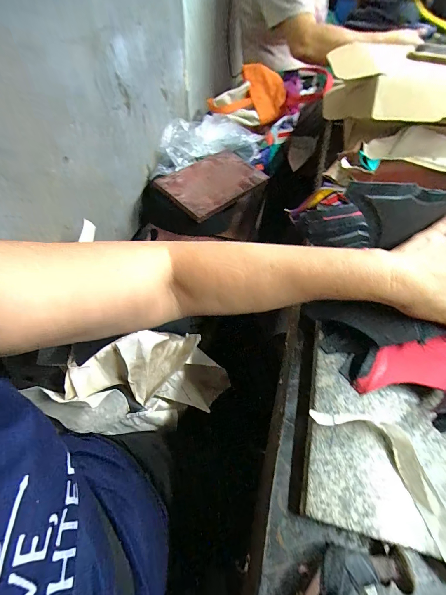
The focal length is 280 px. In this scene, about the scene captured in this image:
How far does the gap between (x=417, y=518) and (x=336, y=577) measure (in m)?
0.090

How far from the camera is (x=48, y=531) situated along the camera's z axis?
204mm

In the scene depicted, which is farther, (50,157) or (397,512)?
(50,157)

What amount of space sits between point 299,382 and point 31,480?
261 millimetres

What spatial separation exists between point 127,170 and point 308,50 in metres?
0.589

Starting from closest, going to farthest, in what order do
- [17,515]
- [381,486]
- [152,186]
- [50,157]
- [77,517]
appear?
[17,515] → [77,517] → [381,486] → [50,157] → [152,186]

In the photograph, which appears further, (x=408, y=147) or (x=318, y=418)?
(x=408, y=147)

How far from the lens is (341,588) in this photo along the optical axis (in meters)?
0.214

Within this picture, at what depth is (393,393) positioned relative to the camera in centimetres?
30.8

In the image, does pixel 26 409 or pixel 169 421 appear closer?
pixel 26 409

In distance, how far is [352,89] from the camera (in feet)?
1.783

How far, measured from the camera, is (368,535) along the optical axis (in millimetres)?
239

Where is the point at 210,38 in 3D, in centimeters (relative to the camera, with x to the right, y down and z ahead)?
(-4.4, -87.4, 95.6)

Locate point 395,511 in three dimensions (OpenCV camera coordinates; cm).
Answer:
(15.2, 18.9, 24.9)

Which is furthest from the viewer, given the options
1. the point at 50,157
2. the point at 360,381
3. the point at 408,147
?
the point at 408,147

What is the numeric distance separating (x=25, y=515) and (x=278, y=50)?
4.108ft

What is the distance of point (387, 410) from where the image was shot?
11.74 inches

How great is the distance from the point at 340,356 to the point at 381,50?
2.000 ft

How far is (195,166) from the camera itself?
81.5 centimetres

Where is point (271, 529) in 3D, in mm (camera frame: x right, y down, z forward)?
(44, 207, 252)

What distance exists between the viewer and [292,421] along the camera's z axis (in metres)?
0.308

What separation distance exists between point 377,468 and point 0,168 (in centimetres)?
63.8

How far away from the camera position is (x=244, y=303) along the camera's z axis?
29.1cm
